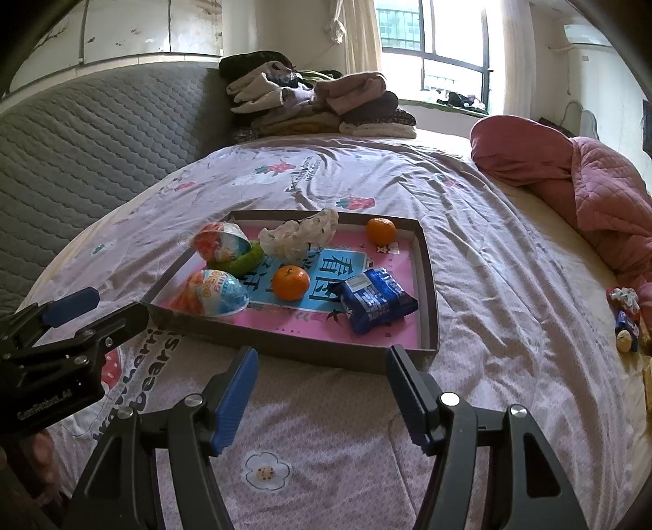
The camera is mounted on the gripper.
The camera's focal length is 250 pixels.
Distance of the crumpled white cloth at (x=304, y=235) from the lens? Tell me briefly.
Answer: 27.6 cm.
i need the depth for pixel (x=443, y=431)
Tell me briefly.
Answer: 6.3 cm, roughly.
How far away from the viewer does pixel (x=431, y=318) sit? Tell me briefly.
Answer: That's 20.5 cm.
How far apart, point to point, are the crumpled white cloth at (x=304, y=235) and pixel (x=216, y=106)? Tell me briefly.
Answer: 125.6 cm
